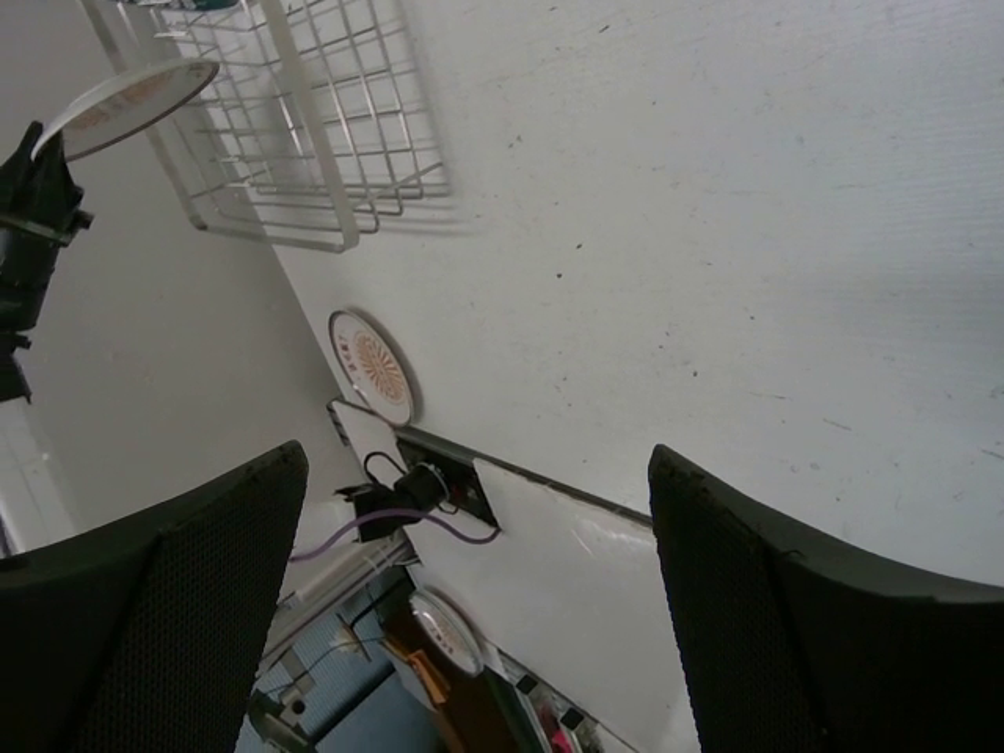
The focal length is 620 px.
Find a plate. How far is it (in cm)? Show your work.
Pixel: (374, 372)
Edges: (337, 310), (406, 424)
Span in pixels = √((406 - 337)² + (424 - 310)²) = 133 px
Actual span ≈ 17.8 cm
Distance from the camera = focal length × actual span / span in pixels = 620 × 17.8 / 133 = 83.0 cm
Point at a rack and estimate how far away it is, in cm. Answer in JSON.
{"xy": [308, 184], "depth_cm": 71.4}
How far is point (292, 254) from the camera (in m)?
0.862
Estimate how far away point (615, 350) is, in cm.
47.9
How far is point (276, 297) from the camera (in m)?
1.005
